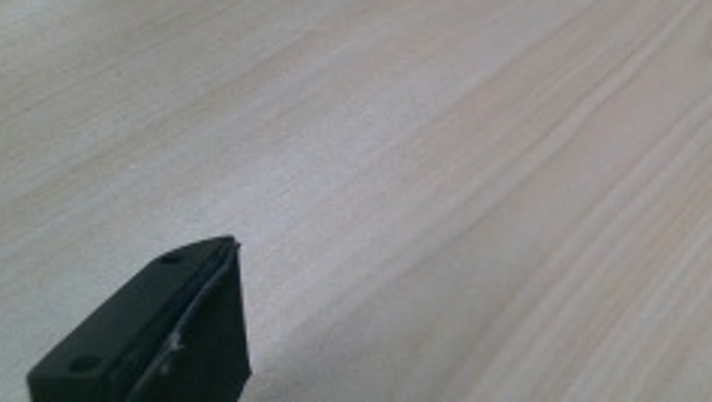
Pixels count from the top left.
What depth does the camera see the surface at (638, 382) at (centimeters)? 14.3 cm
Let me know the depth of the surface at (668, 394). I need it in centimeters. 14.3 cm
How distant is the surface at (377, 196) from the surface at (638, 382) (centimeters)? 7.5 cm
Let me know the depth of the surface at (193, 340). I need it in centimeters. 8.2 cm
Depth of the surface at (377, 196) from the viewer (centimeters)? 15.5 cm
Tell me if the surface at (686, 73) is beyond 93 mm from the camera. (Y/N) Y
